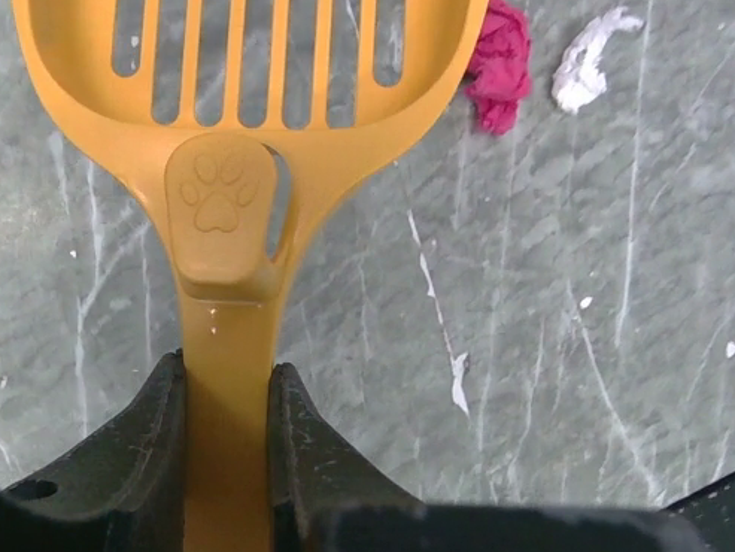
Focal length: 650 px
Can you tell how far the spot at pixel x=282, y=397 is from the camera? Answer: 11.4 centimetres
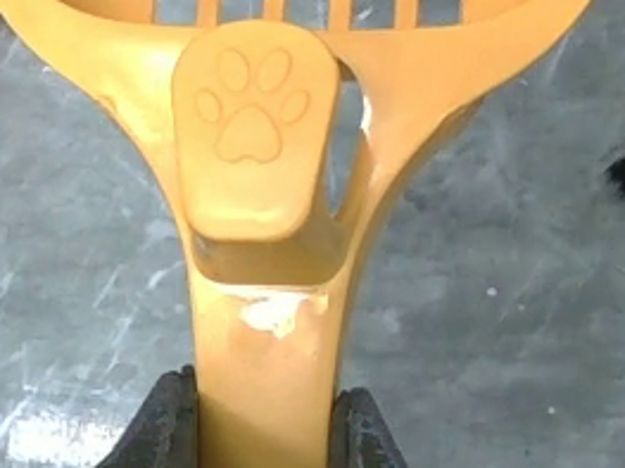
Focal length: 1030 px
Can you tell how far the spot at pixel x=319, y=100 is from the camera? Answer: 11.7 centimetres
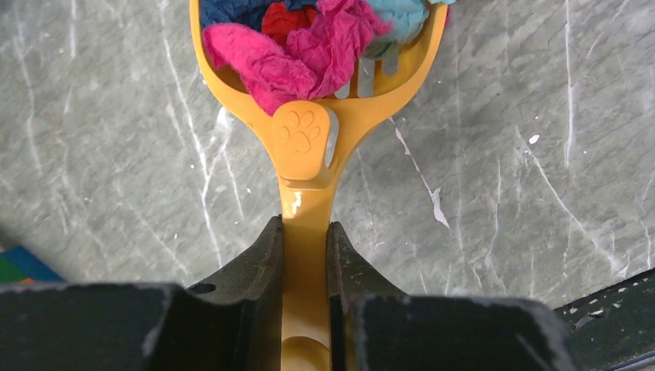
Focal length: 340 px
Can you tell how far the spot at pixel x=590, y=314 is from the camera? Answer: 27.0 centimetres
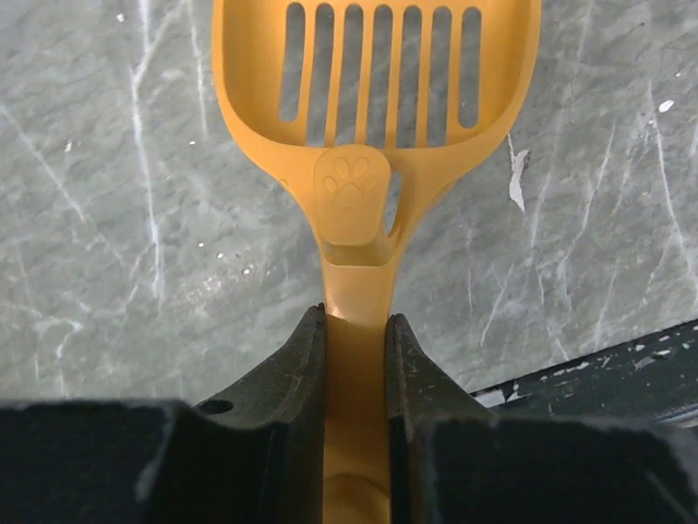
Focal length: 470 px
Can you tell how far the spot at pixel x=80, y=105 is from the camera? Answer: 22.1 centimetres
